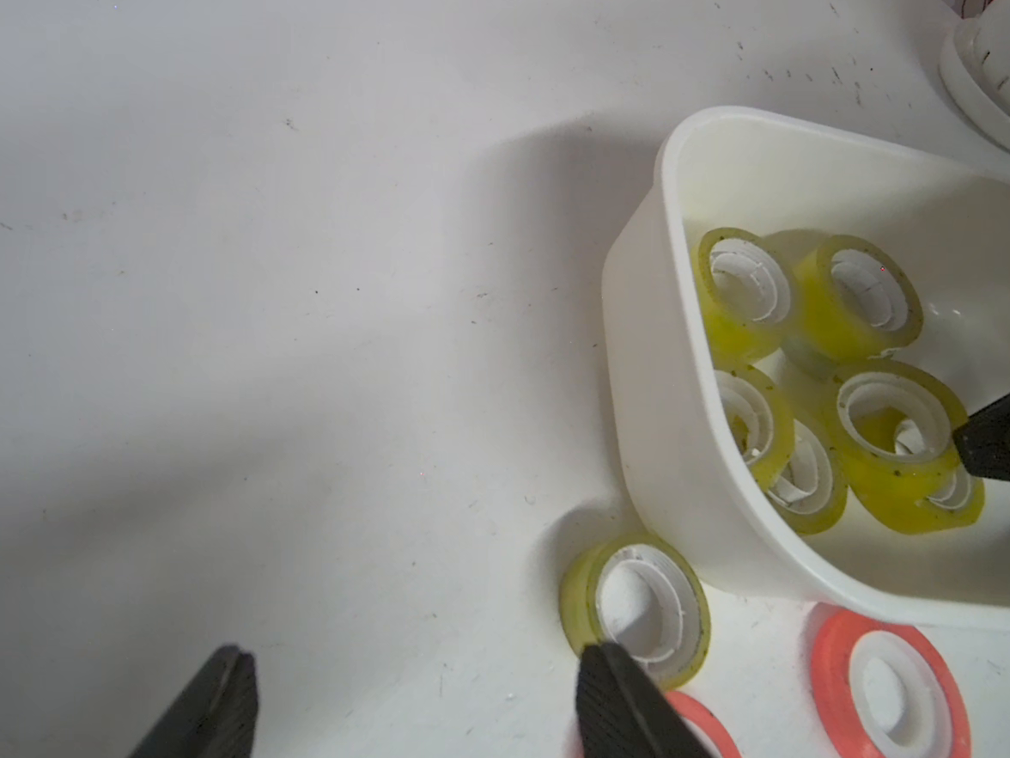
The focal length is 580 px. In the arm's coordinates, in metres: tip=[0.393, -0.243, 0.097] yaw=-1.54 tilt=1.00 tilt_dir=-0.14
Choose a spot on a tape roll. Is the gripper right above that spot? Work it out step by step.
Tape roll: at (903, 734)
Where the gripper would land: (350, 673)
Gap right in the picture ≈ 0.191 m
Gap up in the picture ≈ -0.018 m
Picture right, in the arm's axes = (cos(yaw), sin(yaw)) = (cos(-1.54), sin(-1.54)) = (0.031, -1.000)
Picture up, in the arm's axes = (-sin(yaw), cos(yaw)) = (1.000, 0.031)
Move = gap right · picture right + gap up · picture up = 0.191 · (0.031, -1.000) + (-0.018) · (1.000, 0.031) = (-0.012, -0.192) m
Goal = tip + move = (0.393, -0.243) + (-0.012, -0.192) = (0.381, -0.435) m
Length of the move = √((-0.012)² + (-0.192)²) = 0.192 m
Lined up (within 0.02 m)? 0.192 ≥ 0.02, so no
